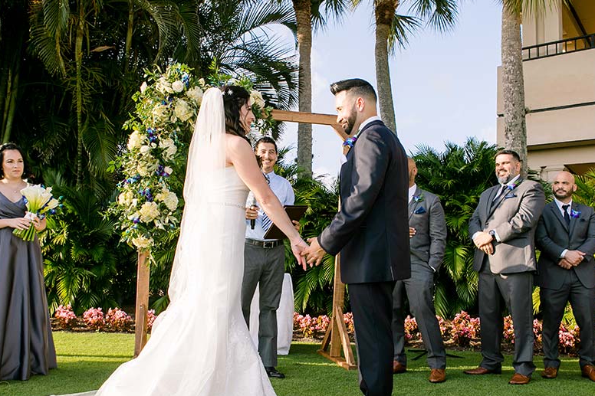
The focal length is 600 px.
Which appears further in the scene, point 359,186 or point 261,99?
point 261,99

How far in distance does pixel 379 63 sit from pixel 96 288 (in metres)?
9.89

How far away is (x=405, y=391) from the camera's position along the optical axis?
522cm

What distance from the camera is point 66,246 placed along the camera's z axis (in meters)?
9.34

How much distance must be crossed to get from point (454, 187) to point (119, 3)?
28.5ft

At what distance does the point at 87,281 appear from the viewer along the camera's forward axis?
30.9 feet

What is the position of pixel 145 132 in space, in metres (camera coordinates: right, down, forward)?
(-1.56, -0.67, 6.25)

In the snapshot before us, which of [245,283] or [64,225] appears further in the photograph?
[64,225]

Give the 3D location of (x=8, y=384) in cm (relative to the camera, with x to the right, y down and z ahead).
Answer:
(-255, 165, 531)

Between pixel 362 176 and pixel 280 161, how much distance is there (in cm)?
791

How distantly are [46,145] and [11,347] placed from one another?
8061mm

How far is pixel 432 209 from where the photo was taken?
624 cm

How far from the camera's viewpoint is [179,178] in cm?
709

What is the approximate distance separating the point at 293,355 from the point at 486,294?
7.97 feet

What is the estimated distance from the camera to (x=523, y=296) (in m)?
5.73

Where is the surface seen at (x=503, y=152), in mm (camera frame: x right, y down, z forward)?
(2076, -455, 6047)

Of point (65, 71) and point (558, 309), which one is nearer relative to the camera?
point (558, 309)

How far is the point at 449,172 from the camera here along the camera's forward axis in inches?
358

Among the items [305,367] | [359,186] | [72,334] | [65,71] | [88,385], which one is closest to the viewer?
[359,186]

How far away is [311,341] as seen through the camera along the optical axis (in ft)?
27.7

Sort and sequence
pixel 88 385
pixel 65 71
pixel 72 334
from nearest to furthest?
pixel 88 385 < pixel 72 334 < pixel 65 71

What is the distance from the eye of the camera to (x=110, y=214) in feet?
30.7

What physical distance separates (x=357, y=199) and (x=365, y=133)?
46 centimetres
